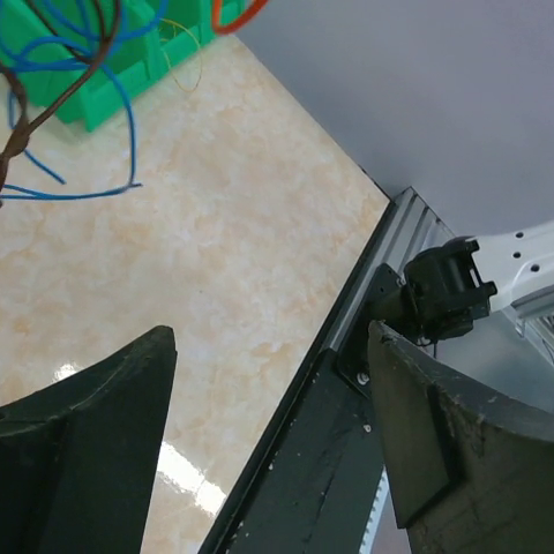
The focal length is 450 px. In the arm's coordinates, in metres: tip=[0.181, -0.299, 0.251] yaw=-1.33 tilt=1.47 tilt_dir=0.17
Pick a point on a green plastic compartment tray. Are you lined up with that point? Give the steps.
Green plastic compartment tray: pixel (139, 64)
Where the gripper would land if lowered vertically: (88, 458)
Gap right in the picture ≈ -0.044 m (measured parallel to the ground, though from here the point appears right of the landing spot)
Gap up in the picture ≈ 0.361 m
Picture right, in the arm's axes = (cos(yaw), sin(yaw)) = (cos(-1.33), sin(-1.33)) = (0.238, -0.971)
Picture up, in the arm's axes = (-sin(yaw), cos(yaw)) = (0.971, 0.238)
Move = gap right × picture right + gap up × picture up = -0.044 × (0.238, -0.971) + 0.361 × (0.971, 0.238) = (0.340, 0.129) m
Goal = tip + move = (0.181, -0.299) + (0.340, 0.129) = (0.521, -0.170) m
Length of the move = √(0.340² + 0.129²) = 0.364 m
Lined up (within 0.02 m)? 0.364 ≥ 0.02, so no
